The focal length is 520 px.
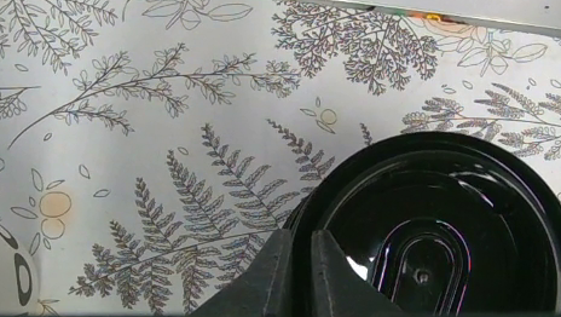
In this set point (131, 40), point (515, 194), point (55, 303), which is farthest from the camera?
point (131, 40)

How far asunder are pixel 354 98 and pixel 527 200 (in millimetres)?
108

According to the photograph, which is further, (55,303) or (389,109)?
(389,109)

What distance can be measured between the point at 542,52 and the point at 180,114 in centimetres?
18.2

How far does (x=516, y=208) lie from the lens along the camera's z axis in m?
0.155

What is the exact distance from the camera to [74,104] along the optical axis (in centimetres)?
23.5

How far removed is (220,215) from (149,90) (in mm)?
66

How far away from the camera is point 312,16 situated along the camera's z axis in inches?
9.94

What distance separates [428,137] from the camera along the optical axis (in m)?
0.152

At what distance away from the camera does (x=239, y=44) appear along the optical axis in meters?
0.247

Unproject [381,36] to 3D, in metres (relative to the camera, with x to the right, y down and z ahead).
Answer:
(0.050, -0.059, 0.253)

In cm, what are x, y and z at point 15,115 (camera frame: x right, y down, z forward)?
(-11.5, -1.9, 23.3)

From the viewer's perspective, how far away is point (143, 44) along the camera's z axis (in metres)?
0.243

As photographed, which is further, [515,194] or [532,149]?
[532,149]

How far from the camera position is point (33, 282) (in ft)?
0.680

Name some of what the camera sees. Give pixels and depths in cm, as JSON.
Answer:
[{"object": "round black plastic lid", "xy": [444, 254], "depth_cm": 15.9}]

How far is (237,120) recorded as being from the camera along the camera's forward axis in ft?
0.785

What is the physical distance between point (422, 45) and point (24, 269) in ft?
0.656
